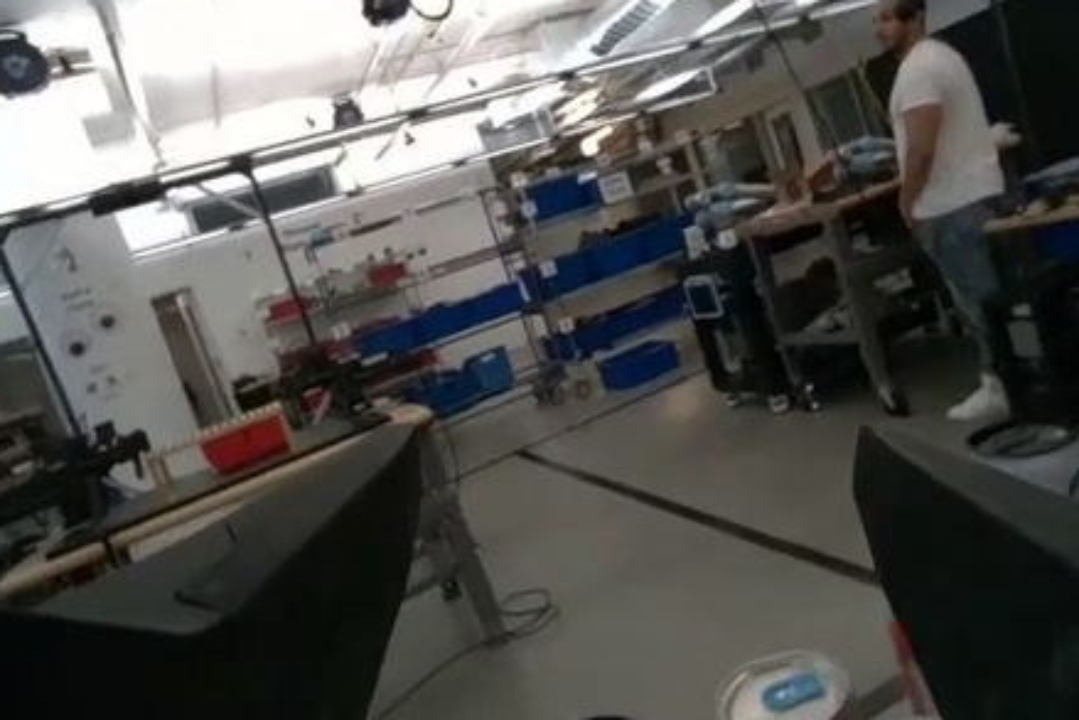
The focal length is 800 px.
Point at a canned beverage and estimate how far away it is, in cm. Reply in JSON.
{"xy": [787, 708], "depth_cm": 29.7}
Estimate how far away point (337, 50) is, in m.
4.516
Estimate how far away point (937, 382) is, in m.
3.484
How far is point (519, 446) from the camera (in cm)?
473.3
